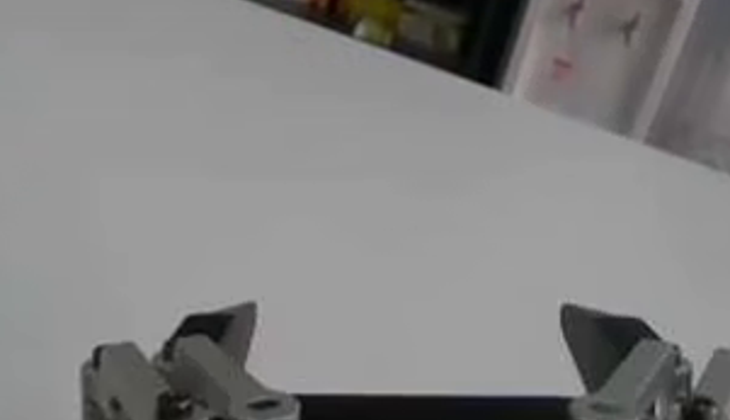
The spot at column 578, row 74 sits 61.0 inches from the camera.
Going straight from the spot at column 127, row 52 to the spot at column 639, row 219 covers 13.9 inches.
The camera sees the spot at column 413, row 358 at a depth of 13.0 inches.
The distance of the spot at column 578, row 74 from the spot at column 229, row 156 is about 48.7 inches.
